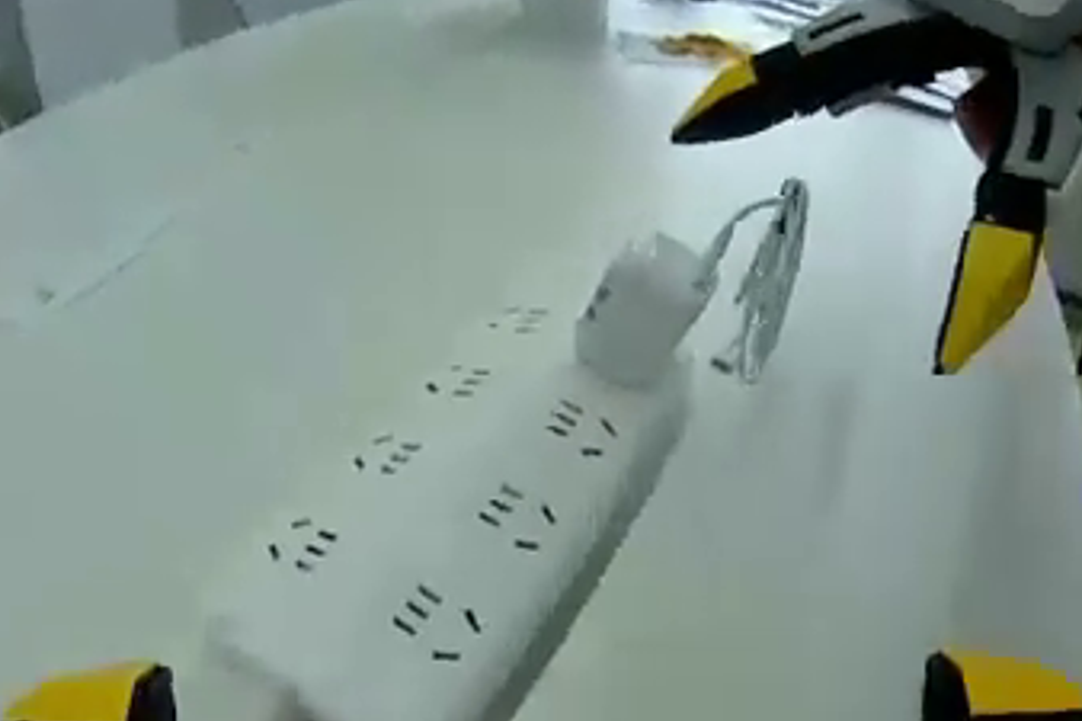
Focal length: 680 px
How wide should I open the fingers to get around the white power strip located at x=392, y=610? Tell me briefly. -> 8.3 cm, roughly.
What's the distance to the white power strip located at x=392, y=610 from the camera position? Tell me briefly. -> Somewhere near 17.5 cm.
